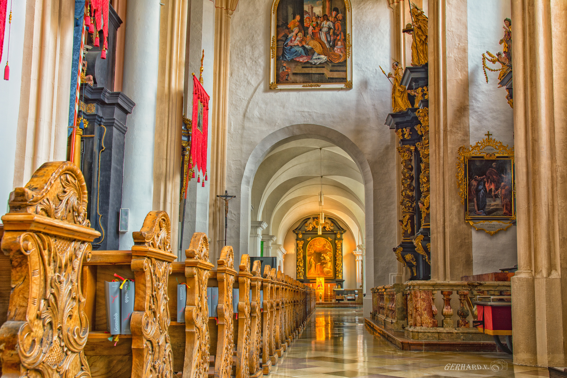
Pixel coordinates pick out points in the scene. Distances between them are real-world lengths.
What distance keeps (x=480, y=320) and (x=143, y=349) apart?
14.4 feet

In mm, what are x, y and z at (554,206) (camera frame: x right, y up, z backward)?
(2550, -166, -4871)

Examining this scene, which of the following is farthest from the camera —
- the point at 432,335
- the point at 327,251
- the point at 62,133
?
the point at 327,251

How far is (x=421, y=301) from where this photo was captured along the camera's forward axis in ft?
21.7

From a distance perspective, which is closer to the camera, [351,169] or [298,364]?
[298,364]

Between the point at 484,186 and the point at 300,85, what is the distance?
24.2ft

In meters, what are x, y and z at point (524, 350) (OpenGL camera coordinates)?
(2.28, -1.53, -4.91)

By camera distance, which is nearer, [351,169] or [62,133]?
[62,133]

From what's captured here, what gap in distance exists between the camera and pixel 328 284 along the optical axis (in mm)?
31828

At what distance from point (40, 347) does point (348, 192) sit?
22.9 metres

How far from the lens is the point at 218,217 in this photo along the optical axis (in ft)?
43.8

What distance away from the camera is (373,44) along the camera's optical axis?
14156 mm

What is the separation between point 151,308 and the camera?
225 centimetres

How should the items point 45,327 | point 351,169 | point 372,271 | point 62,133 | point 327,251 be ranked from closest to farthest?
point 45,327 → point 62,133 → point 372,271 → point 351,169 → point 327,251

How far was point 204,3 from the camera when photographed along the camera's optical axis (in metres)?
13.0

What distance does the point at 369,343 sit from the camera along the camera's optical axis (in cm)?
742

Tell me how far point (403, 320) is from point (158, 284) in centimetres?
680

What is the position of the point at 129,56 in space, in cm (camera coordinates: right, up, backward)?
(-223, 192, -748)

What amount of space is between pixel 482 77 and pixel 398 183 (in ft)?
14.8

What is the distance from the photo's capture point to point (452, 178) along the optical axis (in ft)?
26.2

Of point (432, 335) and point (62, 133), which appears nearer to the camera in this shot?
point (62, 133)

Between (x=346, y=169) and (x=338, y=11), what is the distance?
7.58 metres

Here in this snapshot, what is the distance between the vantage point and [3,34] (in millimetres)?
3701
